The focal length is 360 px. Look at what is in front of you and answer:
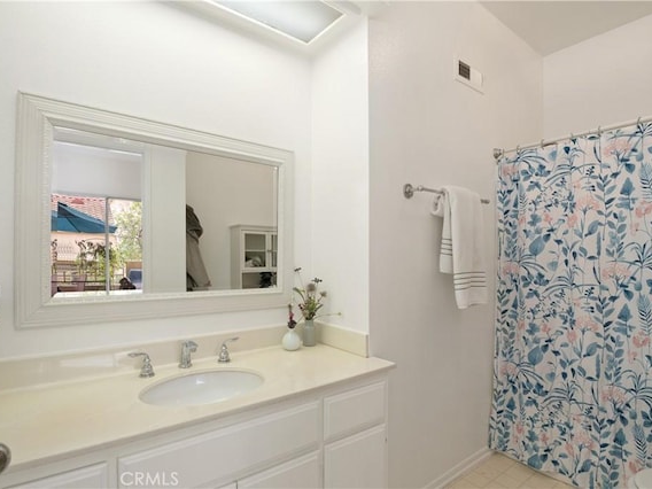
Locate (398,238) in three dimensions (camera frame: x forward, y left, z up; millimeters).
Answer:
(1772, -356, 31)

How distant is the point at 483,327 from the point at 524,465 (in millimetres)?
841

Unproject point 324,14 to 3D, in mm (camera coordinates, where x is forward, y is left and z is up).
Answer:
(1657, 9, 1062)

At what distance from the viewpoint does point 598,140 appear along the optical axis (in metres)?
1.93

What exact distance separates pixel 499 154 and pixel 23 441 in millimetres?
2587

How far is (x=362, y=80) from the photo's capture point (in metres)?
1.69

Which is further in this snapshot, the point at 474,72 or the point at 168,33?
the point at 474,72

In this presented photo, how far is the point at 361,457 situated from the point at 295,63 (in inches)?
75.2

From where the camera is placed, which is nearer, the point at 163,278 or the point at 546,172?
the point at 163,278

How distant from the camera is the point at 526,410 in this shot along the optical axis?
2.17 meters

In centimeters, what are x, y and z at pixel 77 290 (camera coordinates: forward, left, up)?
(131, 93, -17)

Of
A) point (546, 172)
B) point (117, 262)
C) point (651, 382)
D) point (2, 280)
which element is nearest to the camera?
point (2, 280)

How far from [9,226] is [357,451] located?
1513 mm

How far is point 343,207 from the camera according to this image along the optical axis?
1.77m

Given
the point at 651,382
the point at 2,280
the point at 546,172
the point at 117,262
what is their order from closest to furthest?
the point at 2,280 < the point at 117,262 < the point at 651,382 < the point at 546,172

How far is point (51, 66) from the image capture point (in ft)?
4.19

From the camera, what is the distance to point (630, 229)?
1819 mm

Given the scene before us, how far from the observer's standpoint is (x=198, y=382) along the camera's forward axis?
4.70 feet

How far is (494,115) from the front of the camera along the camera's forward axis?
230cm

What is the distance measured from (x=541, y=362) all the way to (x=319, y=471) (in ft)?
4.99

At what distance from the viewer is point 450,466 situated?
2.05 metres

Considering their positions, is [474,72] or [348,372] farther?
[474,72]

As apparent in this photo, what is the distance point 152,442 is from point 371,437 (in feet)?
2.86
